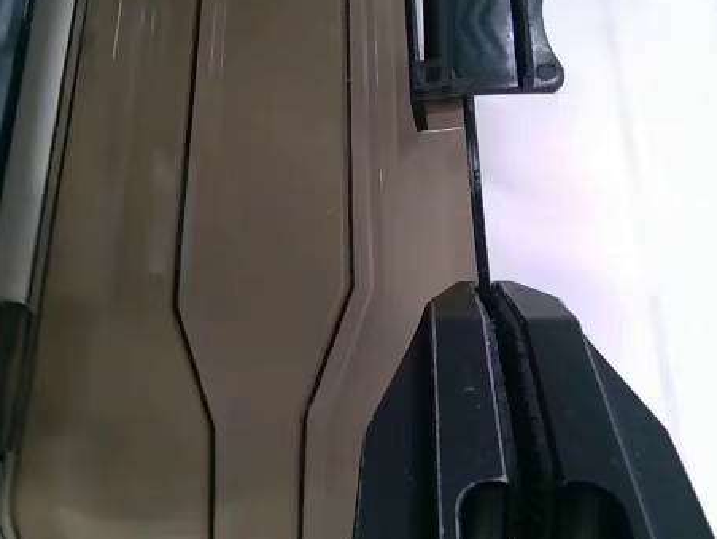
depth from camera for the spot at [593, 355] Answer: Around 7.1 cm.
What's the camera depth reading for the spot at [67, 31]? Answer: Around 16.0 cm.
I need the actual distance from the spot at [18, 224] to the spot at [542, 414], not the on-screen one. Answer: Around 12.5 cm.
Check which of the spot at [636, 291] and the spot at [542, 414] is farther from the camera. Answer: The spot at [636, 291].
